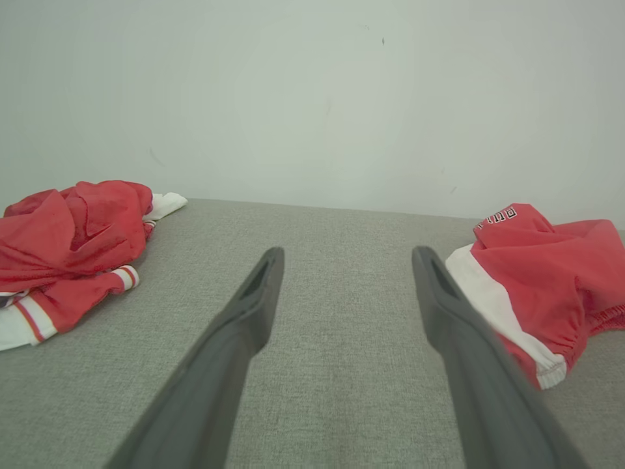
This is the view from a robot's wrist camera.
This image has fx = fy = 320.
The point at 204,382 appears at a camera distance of 7 cm.
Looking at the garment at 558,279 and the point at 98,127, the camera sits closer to the garment at 558,279.
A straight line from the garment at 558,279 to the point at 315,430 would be 19 cm long.
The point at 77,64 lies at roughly 59 cm from the camera.
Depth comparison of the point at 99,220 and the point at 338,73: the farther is the point at 338,73.
